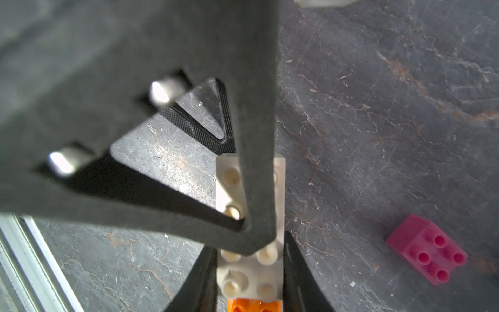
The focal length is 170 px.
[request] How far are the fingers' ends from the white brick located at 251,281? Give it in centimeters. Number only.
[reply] 1.5
